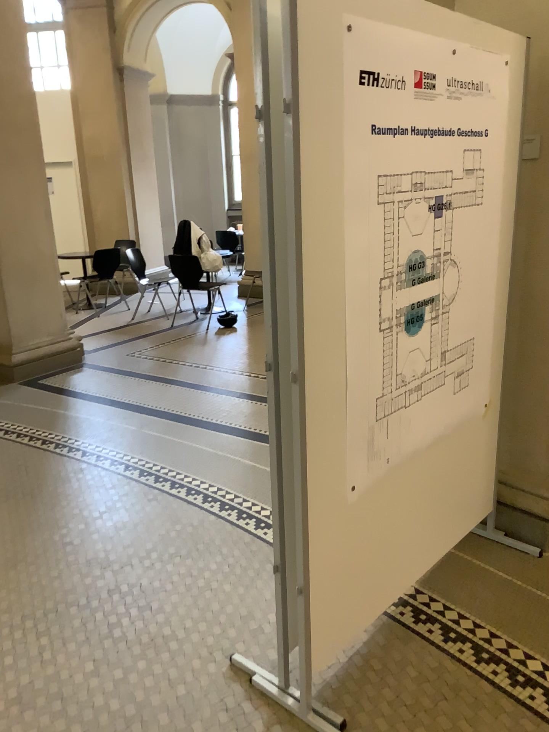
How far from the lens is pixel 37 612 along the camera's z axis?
7.47 feet

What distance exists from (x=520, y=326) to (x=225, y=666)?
1.68 m

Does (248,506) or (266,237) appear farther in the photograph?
(248,506)

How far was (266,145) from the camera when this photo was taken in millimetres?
1416

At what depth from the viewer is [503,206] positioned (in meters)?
2.19

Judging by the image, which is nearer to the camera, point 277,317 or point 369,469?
point 277,317

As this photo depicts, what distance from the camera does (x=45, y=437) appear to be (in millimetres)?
3912

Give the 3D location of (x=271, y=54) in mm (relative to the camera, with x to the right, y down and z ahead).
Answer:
(-9, -670, 1321)

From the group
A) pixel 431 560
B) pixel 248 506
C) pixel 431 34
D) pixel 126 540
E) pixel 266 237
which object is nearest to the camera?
pixel 266 237

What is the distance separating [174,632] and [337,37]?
1910 mm

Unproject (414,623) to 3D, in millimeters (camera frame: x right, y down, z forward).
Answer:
(484, 905, 2127)

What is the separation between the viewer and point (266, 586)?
235 cm

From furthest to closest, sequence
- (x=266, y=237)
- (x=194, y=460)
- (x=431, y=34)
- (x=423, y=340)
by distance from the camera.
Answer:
(x=194, y=460) > (x=423, y=340) > (x=431, y=34) > (x=266, y=237)

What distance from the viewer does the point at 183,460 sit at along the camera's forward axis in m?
3.48

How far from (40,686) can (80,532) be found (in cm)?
90

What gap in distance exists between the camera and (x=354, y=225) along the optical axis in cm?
153

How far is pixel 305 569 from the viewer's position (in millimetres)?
1631

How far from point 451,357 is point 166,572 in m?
1.41

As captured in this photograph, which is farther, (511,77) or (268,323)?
(511,77)

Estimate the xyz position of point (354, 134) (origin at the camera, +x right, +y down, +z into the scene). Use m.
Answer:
(0.19, -0.55, 1.48)

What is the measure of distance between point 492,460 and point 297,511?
4.21 ft

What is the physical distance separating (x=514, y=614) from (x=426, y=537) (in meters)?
0.41

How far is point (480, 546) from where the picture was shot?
8.43 feet
